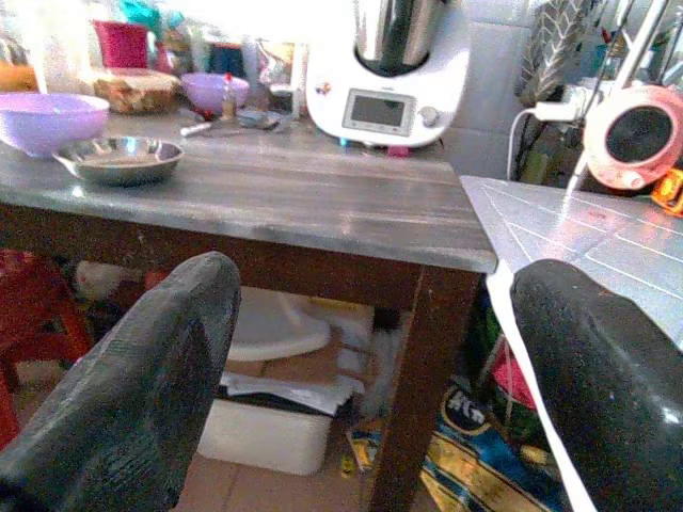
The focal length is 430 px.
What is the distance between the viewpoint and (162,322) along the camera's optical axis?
0.221 feet

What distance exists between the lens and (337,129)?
2.450 ft

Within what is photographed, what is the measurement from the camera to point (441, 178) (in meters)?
0.650

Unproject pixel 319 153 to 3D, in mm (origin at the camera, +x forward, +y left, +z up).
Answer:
(701, 34, 156)

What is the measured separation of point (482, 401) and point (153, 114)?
2.832 feet

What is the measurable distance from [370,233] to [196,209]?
0.177 meters

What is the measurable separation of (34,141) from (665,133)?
0.817m

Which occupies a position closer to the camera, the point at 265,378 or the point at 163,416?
the point at 163,416

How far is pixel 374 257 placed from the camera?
0.438m

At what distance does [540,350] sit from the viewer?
0.089 m

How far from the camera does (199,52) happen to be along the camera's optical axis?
3.221ft

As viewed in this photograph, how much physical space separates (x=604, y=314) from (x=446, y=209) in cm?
46.0

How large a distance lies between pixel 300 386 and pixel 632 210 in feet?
2.073

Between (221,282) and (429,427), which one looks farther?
(429,427)

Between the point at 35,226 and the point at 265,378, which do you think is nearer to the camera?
the point at 35,226

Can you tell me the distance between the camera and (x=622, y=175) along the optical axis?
646mm

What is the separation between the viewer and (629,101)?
0.601 metres

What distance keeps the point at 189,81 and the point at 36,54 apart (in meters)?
0.254

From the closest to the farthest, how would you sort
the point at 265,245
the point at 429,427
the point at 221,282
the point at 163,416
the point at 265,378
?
the point at 163,416 < the point at 221,282 < the point at 265,245 < the point at 429,427 < the point at 265,378

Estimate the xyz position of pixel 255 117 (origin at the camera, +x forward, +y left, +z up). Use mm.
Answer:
(851, 167, 259)

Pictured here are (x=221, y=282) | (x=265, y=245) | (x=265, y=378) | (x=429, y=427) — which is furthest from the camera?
(x=265, y=378)

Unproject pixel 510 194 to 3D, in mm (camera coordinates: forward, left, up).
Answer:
(634, -248, 81)

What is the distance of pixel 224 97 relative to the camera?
837 millimetres
